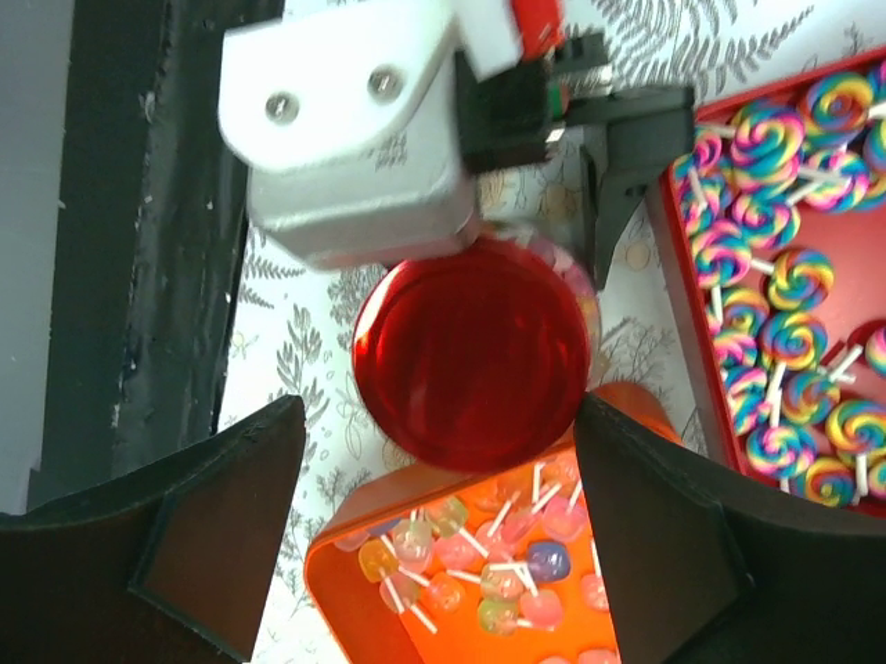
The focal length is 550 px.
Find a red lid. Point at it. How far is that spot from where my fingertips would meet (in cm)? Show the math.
Where the fingertips would meet: at (438, 408), depth ≈ 14.9 cm
Red lid: at (472, 349), depth ≈ 13.8 cm
Forward = object depth − fingertip depth = 13.8 − 14.9 = -1.1 cm
Right of the fingertips ≈ 0.9 cm
Down from the fingertips ≈ -1.6 cm
Straight-line distance = √(forward² + right² + down²) = √((-1.1)² + 0.9² + (-1.6)²) = 2.1 cm
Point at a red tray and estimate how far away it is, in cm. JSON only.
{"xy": [850, 238], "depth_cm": 22.6}
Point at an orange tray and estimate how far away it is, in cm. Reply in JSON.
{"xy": [374, 635], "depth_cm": 28.6}
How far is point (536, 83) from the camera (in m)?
0.089
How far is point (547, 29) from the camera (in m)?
0.077
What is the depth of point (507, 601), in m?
0.292
